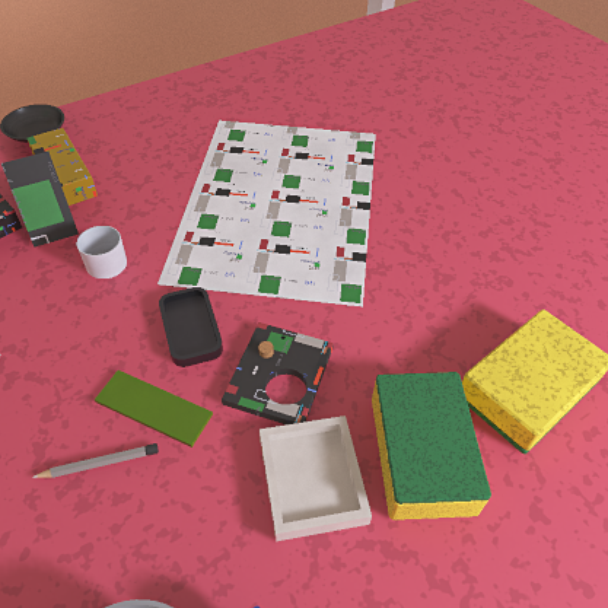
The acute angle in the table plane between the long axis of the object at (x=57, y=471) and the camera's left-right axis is 15°.
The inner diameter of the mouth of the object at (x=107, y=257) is 4cm.
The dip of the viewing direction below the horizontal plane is 50°.
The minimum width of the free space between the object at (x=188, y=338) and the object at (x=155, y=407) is 3cm.
